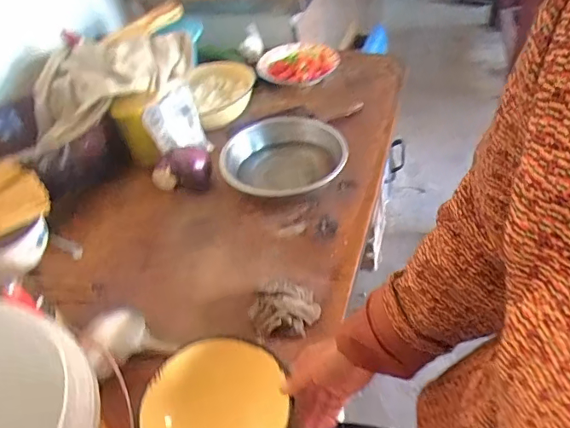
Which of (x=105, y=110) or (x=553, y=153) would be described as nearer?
(x=553, y=153)

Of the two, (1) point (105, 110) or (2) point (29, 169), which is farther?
(1) point (105, 110)

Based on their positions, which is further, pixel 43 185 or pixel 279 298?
pixel 43 185

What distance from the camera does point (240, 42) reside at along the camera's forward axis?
4.214ft

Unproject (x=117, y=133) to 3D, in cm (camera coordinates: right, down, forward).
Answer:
(-32.2, -15.4, 92.8)

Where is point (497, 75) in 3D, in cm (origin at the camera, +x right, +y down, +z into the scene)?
(105.5, -68.8, 231.7)

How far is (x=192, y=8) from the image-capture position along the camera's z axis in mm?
1350

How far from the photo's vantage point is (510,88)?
11.09 inches

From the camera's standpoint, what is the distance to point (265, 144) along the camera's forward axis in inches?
37.95

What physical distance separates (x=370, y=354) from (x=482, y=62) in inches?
91.97

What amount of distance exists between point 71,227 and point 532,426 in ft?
2.736

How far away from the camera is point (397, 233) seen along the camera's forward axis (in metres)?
1.652

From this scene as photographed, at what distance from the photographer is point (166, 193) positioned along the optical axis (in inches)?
36.37

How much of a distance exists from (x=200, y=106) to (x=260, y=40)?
373 millimetres

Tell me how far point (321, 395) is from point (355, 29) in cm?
198.8

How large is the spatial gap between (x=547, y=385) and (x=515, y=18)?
2.622m

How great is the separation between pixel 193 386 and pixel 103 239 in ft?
1.328

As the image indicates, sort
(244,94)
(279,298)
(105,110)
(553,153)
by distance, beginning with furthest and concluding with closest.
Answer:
1. (244,94)
2. (105,110)
3. (279,298)
4. (553,153)

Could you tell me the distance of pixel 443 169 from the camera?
183.0 centimetres

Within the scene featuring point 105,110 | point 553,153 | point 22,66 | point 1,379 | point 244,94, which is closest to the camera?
point 553,153

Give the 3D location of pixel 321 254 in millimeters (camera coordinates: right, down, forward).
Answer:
(62, 68, 796)

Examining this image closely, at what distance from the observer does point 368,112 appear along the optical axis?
1097mm

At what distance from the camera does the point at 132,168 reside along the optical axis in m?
0.944
